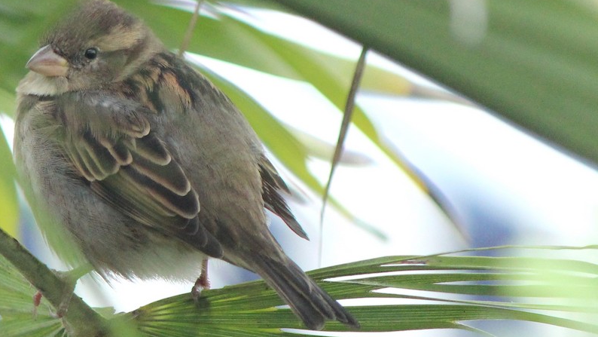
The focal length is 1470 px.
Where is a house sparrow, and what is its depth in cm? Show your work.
Position in the image: (150, 160)
Opposite edges: (36, 52), (321, 326)
Apparent span = sqrt((321 - 36)^2 + (326 - 52)^2) = 395 px
Actual span: about 12.8 cm
Distance from the camera = focal length * actual span / apparent span = 1470 * 12.8 / 395 = 47.6 cm
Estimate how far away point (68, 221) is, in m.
0.487
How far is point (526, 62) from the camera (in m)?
0.272
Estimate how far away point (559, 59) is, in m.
0.271
